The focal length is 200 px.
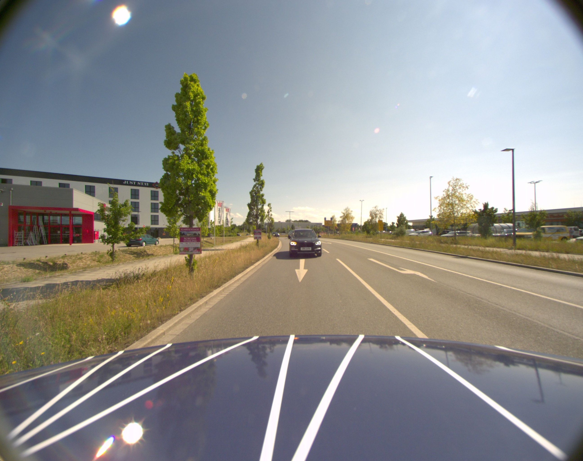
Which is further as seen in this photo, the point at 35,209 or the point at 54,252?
the point at 35,209

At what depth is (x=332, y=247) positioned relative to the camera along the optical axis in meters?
19.0

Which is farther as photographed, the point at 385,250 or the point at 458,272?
the point at 385,250

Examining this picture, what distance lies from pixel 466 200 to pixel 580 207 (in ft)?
156

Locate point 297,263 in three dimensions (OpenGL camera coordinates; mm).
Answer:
(239, -1540, -10238)

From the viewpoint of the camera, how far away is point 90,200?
28.8m

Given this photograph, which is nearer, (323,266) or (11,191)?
(323,266)

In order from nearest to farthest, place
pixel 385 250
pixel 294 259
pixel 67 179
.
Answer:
1. pixel 294 259
2. pixel 385 250
3. pixel 67 179

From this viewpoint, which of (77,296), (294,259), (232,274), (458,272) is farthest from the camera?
(294,259)

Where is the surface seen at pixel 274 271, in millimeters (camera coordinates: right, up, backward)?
(-753, -1596, -8377)

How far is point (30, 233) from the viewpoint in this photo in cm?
2383

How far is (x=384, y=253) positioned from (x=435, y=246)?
5703mm

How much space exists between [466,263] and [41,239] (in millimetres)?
42700

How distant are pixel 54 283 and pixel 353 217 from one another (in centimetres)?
5396

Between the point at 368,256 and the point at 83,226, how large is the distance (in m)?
36.4

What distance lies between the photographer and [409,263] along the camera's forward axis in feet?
31.5

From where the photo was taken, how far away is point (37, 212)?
25412 millimetres

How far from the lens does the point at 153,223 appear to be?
53.0 metres

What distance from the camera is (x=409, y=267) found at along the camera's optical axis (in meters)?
8.73

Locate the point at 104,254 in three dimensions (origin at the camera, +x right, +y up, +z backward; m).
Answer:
(-15.22, -1.74, -16.56)

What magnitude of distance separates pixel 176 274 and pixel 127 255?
52.2ft

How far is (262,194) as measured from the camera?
17.5 meters

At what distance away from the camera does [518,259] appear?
10.3 m
